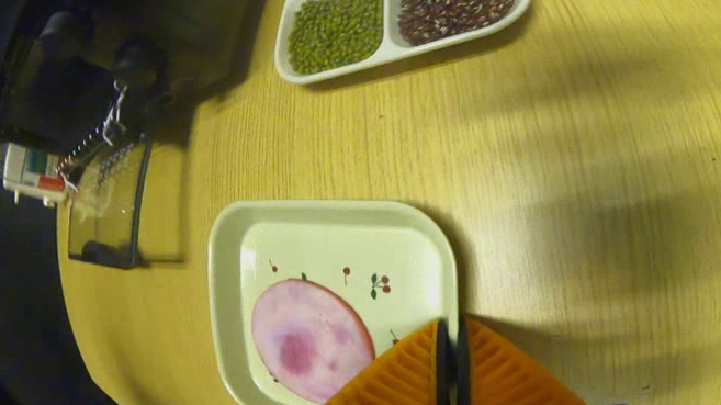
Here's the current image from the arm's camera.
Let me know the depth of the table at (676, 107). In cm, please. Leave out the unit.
9.8

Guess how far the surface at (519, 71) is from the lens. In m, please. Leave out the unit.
0.138

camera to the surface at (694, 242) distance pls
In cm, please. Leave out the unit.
9.0

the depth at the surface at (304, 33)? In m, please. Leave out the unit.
0.198

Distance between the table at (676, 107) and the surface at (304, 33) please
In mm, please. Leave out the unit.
212

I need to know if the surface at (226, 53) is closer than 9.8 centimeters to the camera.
Nope.

